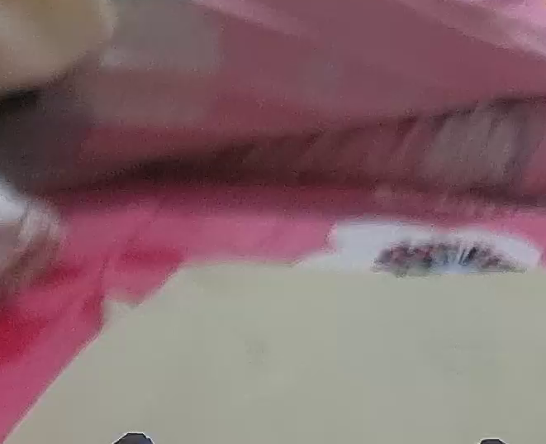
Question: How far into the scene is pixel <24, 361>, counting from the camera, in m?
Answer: 0.264

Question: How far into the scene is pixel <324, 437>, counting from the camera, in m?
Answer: 0.191

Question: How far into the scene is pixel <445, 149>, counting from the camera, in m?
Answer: 0.665

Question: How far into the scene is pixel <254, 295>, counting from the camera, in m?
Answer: 0.296

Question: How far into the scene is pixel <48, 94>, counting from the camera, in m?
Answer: 0.468

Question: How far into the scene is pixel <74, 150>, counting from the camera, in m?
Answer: 0.511

